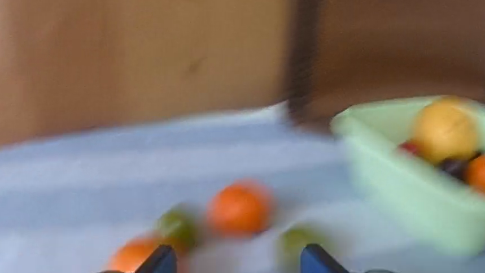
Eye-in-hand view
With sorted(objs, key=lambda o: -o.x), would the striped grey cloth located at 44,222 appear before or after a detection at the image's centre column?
after
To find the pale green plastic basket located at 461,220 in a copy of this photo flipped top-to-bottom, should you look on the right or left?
right
